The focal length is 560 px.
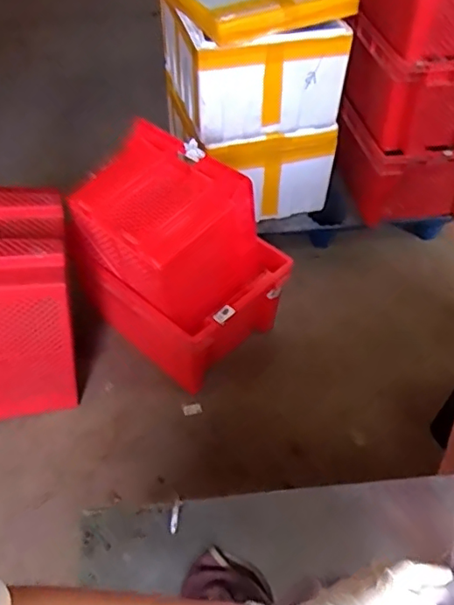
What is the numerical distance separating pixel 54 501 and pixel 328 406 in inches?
29.12

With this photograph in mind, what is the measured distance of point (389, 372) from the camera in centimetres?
154.4

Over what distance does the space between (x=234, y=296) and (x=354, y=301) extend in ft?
1.41

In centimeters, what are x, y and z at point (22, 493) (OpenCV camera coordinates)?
(-50.9, 47.2, 139.2)

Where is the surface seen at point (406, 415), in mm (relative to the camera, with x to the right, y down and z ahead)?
(459, 289, 1471)

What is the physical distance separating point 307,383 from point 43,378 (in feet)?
2.28

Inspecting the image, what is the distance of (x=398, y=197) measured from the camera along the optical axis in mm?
1740

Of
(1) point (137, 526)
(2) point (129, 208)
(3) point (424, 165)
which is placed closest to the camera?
(1) point (137, 526)

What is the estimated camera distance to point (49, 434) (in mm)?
1472

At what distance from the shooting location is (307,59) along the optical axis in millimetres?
1440

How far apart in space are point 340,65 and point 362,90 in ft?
0.78

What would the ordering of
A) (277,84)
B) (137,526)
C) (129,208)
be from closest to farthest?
(137,526) < (129,208) < (277,84)

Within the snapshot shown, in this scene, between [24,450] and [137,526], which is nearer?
[137,526]

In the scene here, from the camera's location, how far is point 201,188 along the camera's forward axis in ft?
4.27

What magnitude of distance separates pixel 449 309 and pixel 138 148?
97.1 cm

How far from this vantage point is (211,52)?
4.482 ft

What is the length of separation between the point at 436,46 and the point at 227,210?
68.8cm

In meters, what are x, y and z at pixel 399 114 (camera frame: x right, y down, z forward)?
(0.460, -0.506, 1.498)

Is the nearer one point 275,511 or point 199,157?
point 275,511

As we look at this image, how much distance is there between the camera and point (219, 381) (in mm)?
1538

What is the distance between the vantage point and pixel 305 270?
178.4 centimetres

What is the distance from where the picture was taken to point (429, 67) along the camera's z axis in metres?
1.39
